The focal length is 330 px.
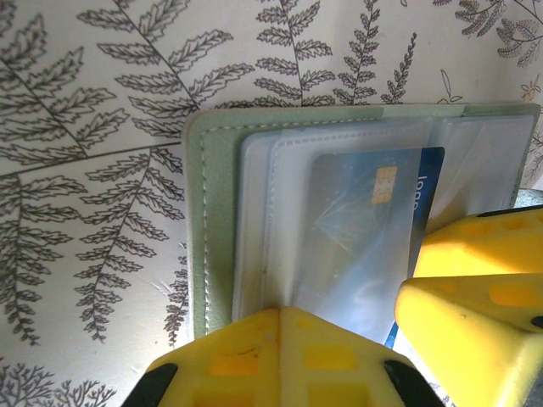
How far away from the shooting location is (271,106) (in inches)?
3.14

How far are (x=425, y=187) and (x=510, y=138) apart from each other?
0.061 m

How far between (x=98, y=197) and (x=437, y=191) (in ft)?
0.354

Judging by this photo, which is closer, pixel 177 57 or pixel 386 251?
pixel 177 57

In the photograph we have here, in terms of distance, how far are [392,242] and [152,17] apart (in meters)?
0.092

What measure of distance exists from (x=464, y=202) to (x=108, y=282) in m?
0.130

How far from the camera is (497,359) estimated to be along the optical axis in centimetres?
7.4

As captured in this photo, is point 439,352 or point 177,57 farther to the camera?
point 439,352

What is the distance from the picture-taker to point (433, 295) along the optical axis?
9.1cm

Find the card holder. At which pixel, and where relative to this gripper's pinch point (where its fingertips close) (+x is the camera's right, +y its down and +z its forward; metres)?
(212,254), offset (-0.017, -0.022, -0.014)

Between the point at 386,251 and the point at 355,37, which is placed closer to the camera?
the point at 355,37

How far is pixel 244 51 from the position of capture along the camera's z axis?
0.072 meters

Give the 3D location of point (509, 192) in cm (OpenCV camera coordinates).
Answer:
(11.1, -0.6, 15.5)

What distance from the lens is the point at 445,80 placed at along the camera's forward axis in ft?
0.367

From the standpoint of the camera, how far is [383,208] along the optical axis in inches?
4.04

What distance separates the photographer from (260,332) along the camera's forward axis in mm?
76

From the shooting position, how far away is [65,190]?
0.062 meters

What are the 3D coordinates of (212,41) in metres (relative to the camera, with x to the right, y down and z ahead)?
(-0.013, -0.033, 0.068)

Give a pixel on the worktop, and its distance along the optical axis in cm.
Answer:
(85, 170), 6.3 cm
